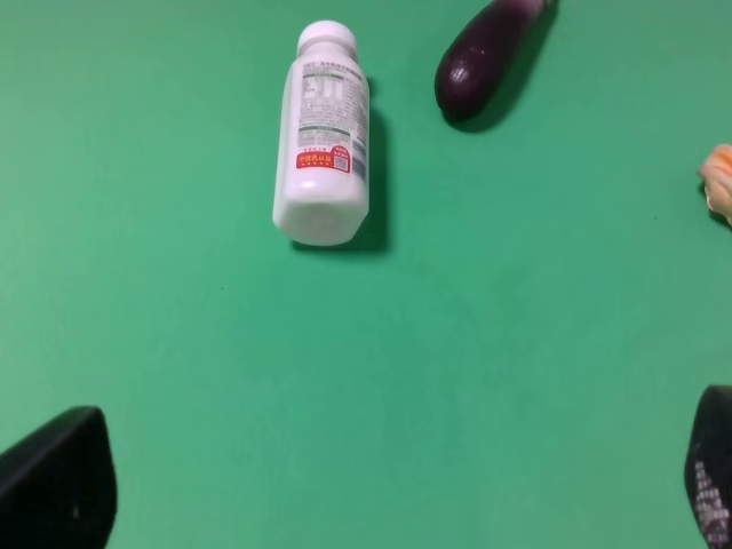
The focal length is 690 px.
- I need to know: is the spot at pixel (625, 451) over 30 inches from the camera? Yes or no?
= no
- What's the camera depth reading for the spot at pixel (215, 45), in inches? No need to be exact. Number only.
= 18
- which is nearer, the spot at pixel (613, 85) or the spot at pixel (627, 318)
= spot at pixel (627, 318)
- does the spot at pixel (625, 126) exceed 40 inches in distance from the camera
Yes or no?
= no
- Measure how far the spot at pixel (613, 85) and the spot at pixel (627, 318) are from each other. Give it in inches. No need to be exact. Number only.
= 6
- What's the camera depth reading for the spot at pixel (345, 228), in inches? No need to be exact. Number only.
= 15
